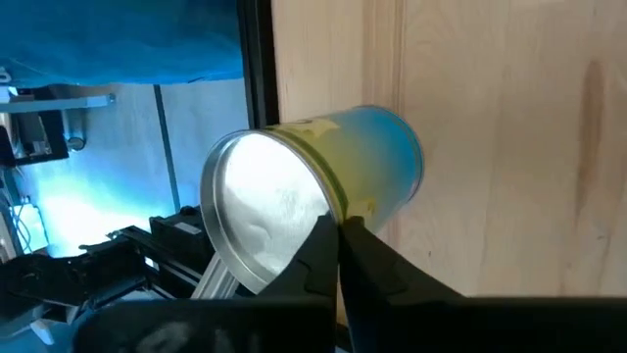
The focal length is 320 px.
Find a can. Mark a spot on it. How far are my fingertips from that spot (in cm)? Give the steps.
Where the fingertips would meet: pixel (344, 228), depth ~ 10.9 cm
Can: pixel (334, 163), depth ~ 10.6 cm
Ahead = object depth - fingertip depth = 10.6 - 10.9 = -0.3 cm
Right of the fingertips ~ -0.4 cm
Down from the fingertips ~ -2.2 cm
Distance = sqrt(ahead**2 + right**2 + down**2) = sqrt((-0.3)**2 + (-0.4)**2 + (-2.2)**2) = 2.3 cm
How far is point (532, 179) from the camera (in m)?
0.137
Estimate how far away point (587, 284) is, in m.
0.135
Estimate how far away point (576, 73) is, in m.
0.118
